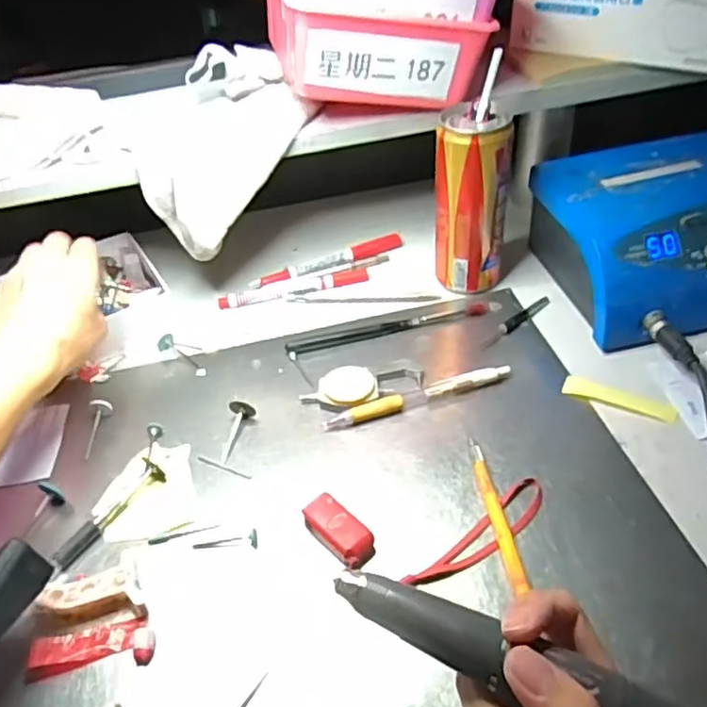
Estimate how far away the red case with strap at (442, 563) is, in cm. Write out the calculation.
Edges: (304, 522), (542, 504)
True size across the line of sight ≈ 14.0 cm
Size in pixels = √((542 - 304)² + (522 - 504)²) = 239 px
Focal length ≈ 640 px
Depth = focal length × true size / size in pixels = 640 × 14.0 / 239 = 37.5 cm
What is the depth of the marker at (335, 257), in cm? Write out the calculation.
Edges: (250, 286), (401, 238)
True size across the line of sight ≈ 15.1 cm
Size in pixels = √((401 - 250)² + (286 - 238)²) = 158 px
Depth = focal length × true size / size in pixels = 640 × 15.1 / 158 = 61.2 cm
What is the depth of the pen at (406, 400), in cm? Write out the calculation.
Edges: (323, 425), (511, 368)
True size across the line of sight ≈ 14.2 cm
Size in pixels = √((511 - 323)² + (425 - 368)²) = 196 px
Depth = focal length × true size / size in pixels = 640 × 14.2 / 196 = 46.4 cm
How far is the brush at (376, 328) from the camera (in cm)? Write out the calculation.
Edges: (285, 350), (488, 305)
True size across the line of sight ≈ 17.0 cm
Size in pixels = √((488 - 285)² + (350 - 305)²) = 208 px
Depth = focal length × true size / size in pixels = 640 × 17.0 / 208 = 52.3 cm
